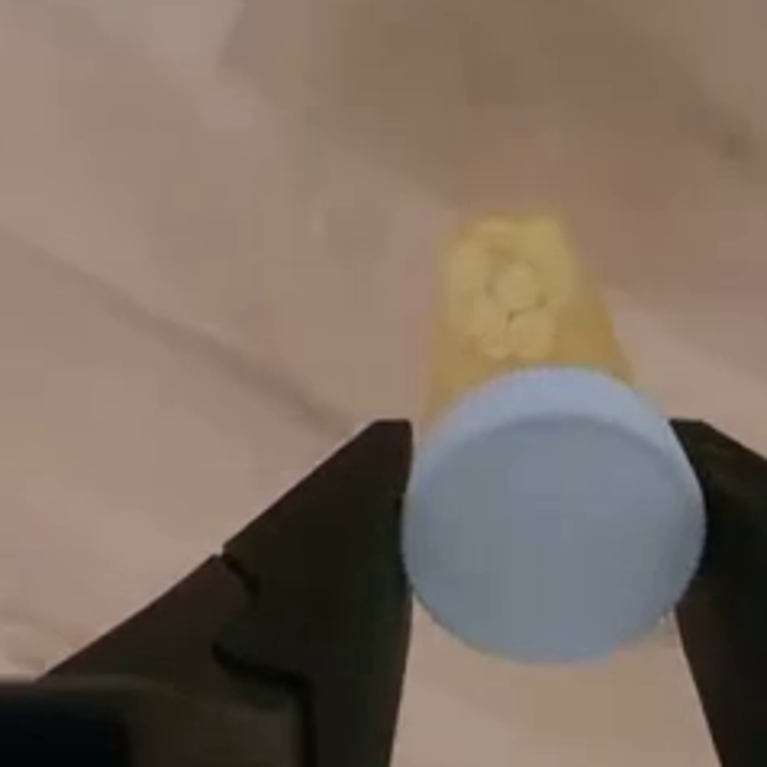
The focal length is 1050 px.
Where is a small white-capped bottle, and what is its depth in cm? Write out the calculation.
Position in the image: (539, 468)
Edges: (417, 438), (675, 438)
Size in the image = 675 - 417 = 258 px
Real size ≈ 2.3 cm
Depth = focal length * real size / size in the image = 1050 * 2.3 / 258 = 9.4 cm
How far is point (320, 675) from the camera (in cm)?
6.2
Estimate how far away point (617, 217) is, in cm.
18.4
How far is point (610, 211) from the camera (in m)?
0.18
